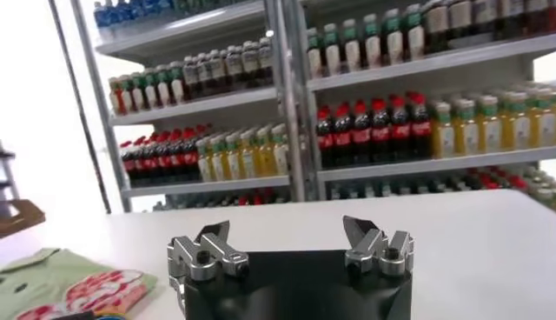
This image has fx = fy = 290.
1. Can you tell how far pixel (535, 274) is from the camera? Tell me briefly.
Approximately 0.32m.
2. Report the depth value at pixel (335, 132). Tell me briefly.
1.13m from the camera.
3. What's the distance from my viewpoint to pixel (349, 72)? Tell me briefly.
Estimated at 1.10m.
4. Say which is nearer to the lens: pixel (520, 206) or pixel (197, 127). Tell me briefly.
Going with pixel (520, 206).
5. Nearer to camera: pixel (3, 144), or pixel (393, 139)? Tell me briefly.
Pixel (393, 139).
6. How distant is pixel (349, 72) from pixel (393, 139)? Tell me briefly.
Roughly 0.30m in a straight line.
